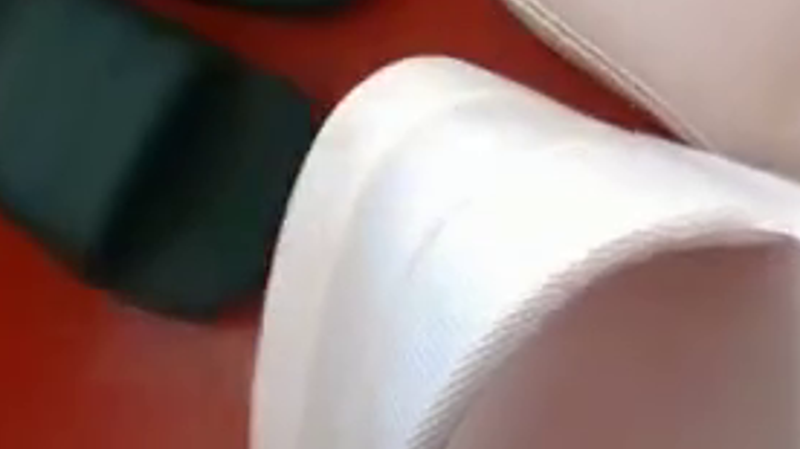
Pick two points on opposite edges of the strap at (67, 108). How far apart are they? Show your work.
Physical span ≈ 7.8 cm
Endpoints: (9, 213), (126, 6)
Span in pixels = sqrt((126 - 9)^2 + (213 - 6)^2) = 238 px
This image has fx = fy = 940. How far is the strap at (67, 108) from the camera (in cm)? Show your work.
Depth = focal length * physical span / span in pixels = 940 * 7.8 / 238 = 30.8 cm
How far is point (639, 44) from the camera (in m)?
0.253
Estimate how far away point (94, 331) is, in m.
0.357
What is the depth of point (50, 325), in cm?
37.0
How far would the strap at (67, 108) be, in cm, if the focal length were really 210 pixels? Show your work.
Depth = focal length * physical span / span in pixels = 210 * 7.8 / 238 = 6.9 cm
